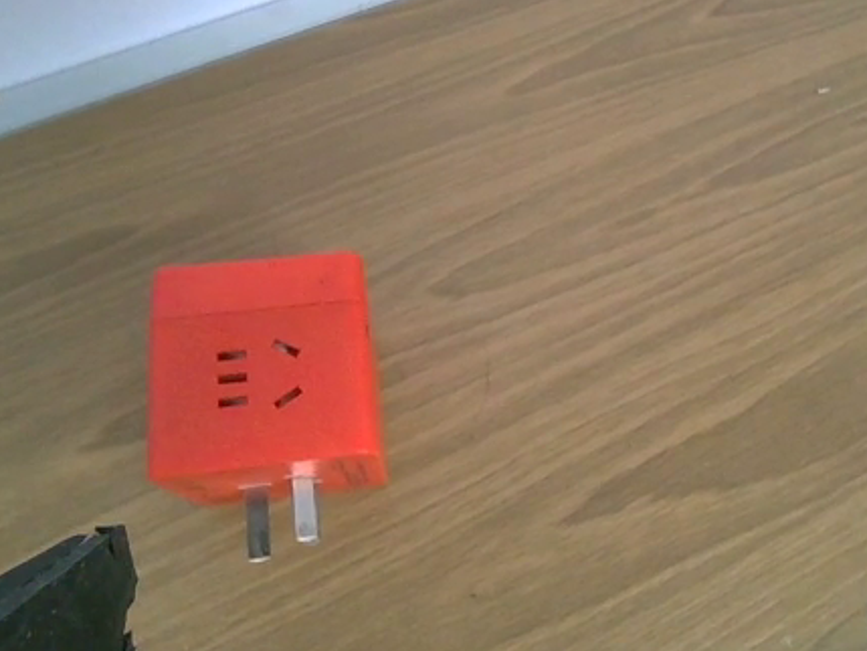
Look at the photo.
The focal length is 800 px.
[request] In this image, how far are the gripper's fingertips from the red cube plug adapter @ column 265, row 379?
A. 2.8 centimetres
B. 6.0 centimetres
C. 28.0 centimetres
D. 13.0 centimetres
[reply] D.
